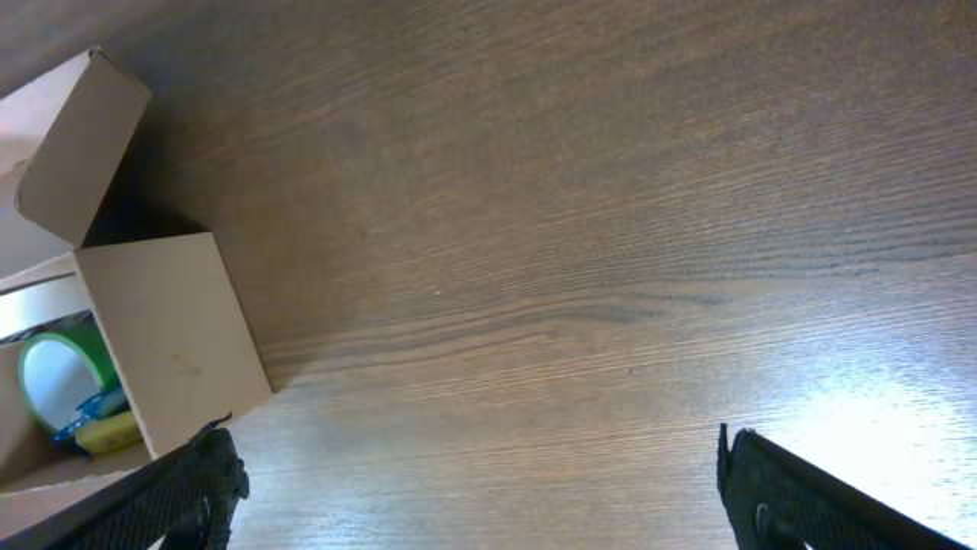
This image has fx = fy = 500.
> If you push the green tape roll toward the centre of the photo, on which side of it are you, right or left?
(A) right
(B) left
(B)
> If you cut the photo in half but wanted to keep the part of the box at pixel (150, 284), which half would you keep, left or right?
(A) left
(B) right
(A)
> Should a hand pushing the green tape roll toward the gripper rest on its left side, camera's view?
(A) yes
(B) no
(A)
